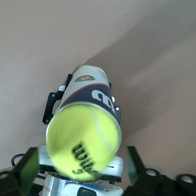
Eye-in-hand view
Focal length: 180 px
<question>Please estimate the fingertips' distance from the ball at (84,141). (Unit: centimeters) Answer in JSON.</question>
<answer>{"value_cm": 3.5}</answer>
